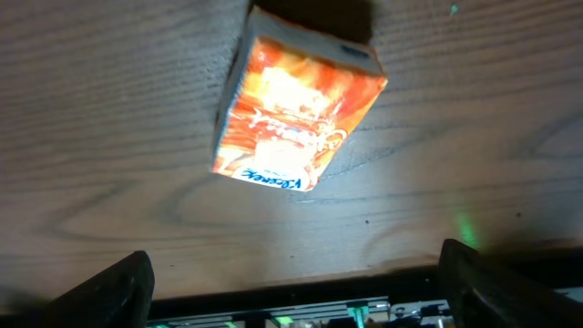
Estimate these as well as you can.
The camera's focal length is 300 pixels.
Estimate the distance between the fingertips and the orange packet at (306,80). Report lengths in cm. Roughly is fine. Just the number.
6
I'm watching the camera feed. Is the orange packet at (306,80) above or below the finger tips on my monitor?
above
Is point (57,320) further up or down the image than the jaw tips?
down
